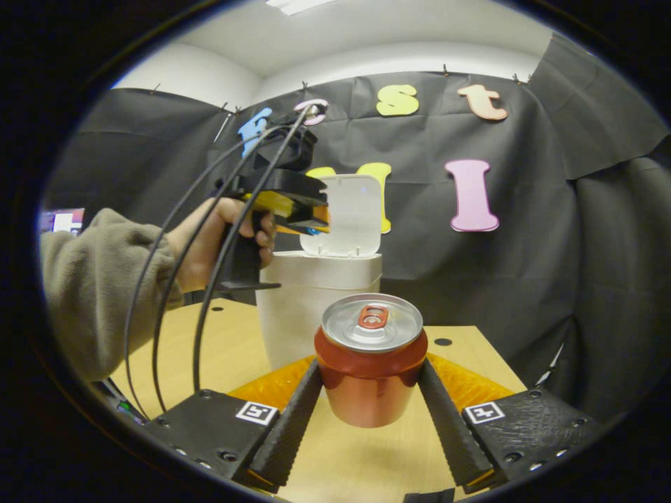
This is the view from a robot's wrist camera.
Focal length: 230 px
For the spot at x=317, y=238 versus the spot at x=432, y=185, the deeper object is the spot at x=432, y=185.
For the spot at x=493, y=143 versus the spot at x=258, y=249, the deeper object is the spot at x=493, y=143.
For the spot at x=301, y=100 versus the spot at x=385, y=327, the deeper object is the spot at x=301, y=100.
The spot at x=385, y=327 and the spot at x=258, y=249 sit about one hundred sixty-nine millimetres from each other.
